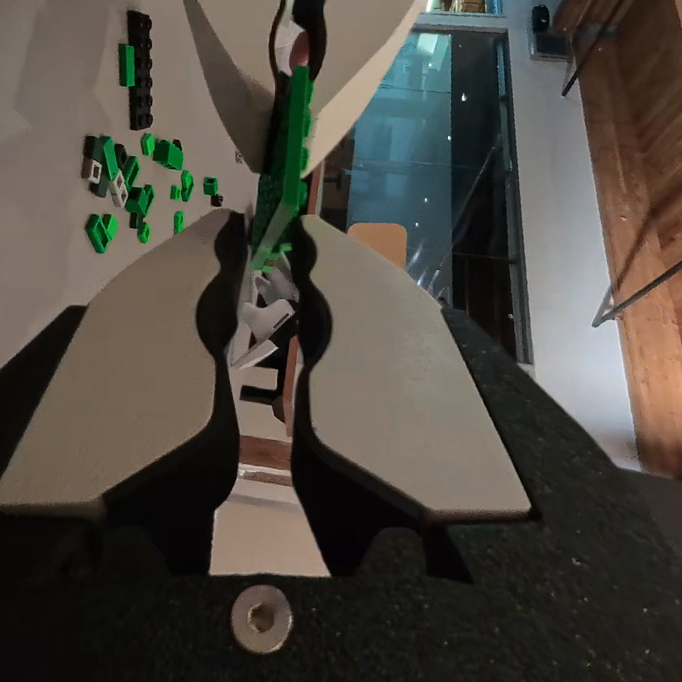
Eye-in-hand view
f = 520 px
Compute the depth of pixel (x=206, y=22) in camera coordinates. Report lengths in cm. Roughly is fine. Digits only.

11

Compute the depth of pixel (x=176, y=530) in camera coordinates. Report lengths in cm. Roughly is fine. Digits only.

8

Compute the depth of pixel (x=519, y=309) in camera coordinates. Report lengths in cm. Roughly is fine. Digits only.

451

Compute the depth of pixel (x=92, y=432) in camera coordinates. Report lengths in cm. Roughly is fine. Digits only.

7

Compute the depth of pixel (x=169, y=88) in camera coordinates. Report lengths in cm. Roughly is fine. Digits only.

25

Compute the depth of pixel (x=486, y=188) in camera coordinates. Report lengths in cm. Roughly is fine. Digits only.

490

